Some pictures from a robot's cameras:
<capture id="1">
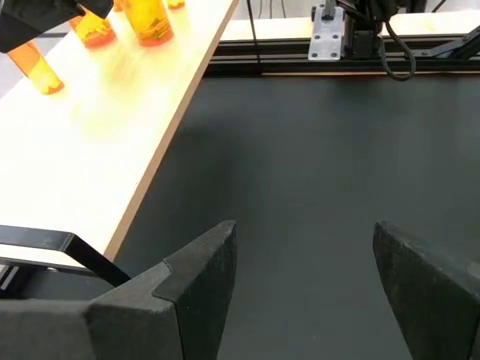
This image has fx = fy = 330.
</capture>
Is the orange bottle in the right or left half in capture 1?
left

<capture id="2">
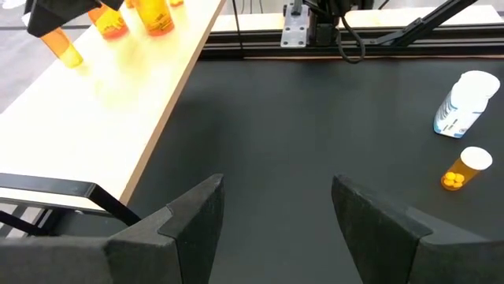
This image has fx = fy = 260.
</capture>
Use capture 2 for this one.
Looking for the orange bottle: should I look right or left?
left

